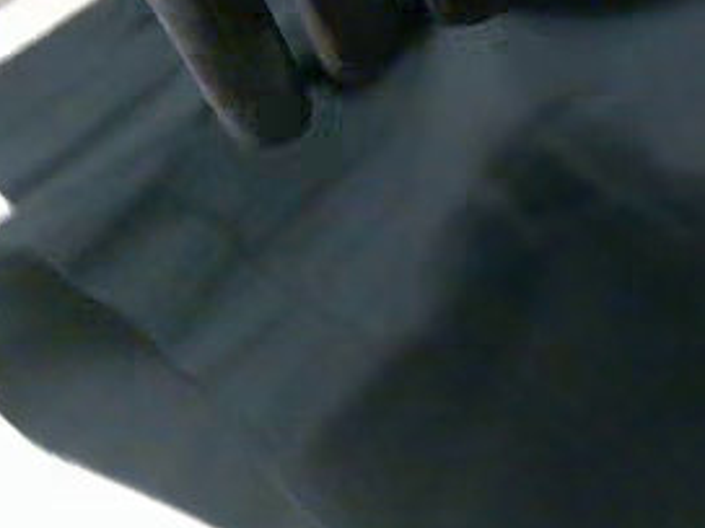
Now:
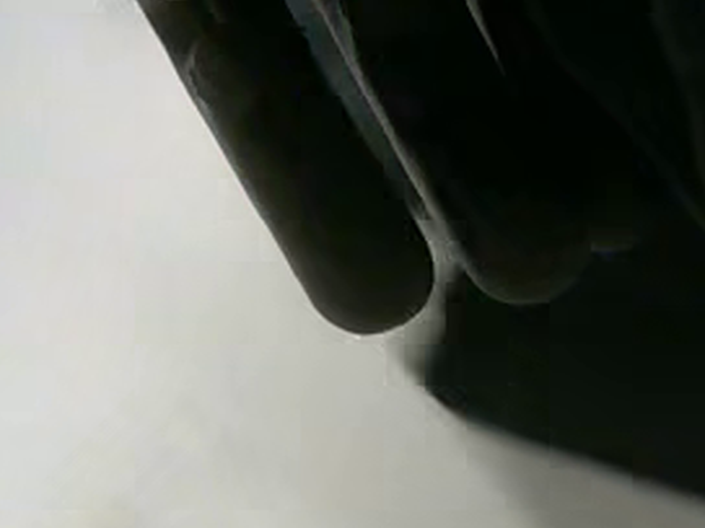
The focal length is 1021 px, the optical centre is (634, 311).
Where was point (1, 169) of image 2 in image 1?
out of view
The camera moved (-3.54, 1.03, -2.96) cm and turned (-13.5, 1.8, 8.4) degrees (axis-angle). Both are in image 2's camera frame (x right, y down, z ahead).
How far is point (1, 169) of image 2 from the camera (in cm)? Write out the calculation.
Match in image 1: out of view, so can't triangulate
Estimated depth ~ 46.4 cm
